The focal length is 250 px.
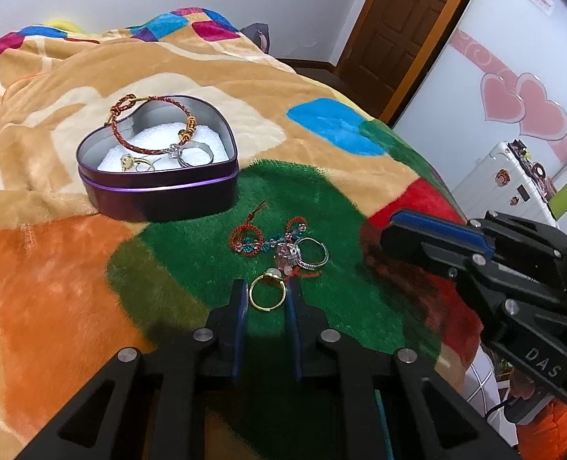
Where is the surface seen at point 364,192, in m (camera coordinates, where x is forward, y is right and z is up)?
(0.175, 0.059, 0.027)

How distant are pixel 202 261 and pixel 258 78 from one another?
23.6 centimetres

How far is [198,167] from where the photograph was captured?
0.372ft

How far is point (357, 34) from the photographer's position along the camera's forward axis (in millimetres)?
1504

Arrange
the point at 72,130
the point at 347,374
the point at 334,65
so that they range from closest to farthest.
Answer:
the point at 347,374, the point at 72,130, the point at 334,65

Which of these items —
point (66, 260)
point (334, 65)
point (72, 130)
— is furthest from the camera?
point (334, 65)

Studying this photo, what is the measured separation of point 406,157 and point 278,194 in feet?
0.577

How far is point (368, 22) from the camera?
1.368 meters

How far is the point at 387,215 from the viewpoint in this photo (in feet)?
0.563

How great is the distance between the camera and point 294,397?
0.306 ft

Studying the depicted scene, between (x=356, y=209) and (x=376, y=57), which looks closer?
(x=356, y=209)

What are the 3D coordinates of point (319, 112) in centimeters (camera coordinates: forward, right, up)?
(24.2, 3.9, 12.3)

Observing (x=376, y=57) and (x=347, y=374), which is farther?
(x=376, y=57)

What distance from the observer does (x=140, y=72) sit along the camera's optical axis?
196mm

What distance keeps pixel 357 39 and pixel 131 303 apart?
2.223 meters

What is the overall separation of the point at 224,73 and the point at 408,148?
0.794ft

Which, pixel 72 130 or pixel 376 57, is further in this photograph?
pixel 376 57

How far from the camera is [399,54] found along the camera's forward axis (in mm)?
1330

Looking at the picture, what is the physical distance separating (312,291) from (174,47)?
33.3 cm

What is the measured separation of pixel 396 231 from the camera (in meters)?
0.108

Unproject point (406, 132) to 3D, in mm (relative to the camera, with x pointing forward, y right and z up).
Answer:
(1055, 605, 467)

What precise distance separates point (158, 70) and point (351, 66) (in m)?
2.032

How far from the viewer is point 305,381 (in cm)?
6.7
